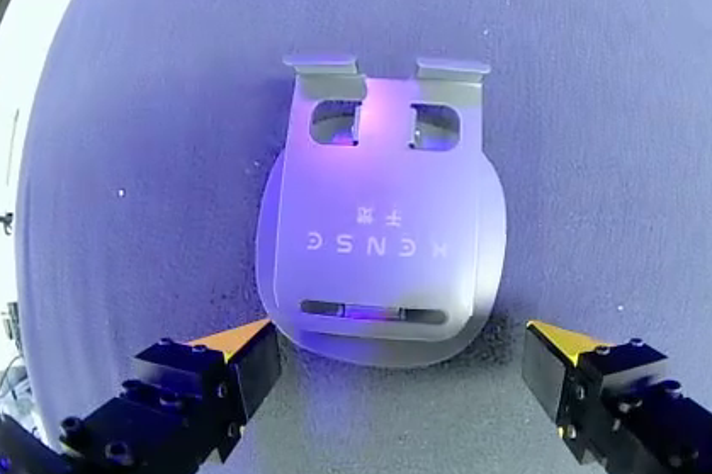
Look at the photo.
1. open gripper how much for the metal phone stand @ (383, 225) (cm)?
Approximately 8.3 centimeters.
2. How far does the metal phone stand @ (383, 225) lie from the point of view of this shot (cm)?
Approximately 9.9 centimeters.
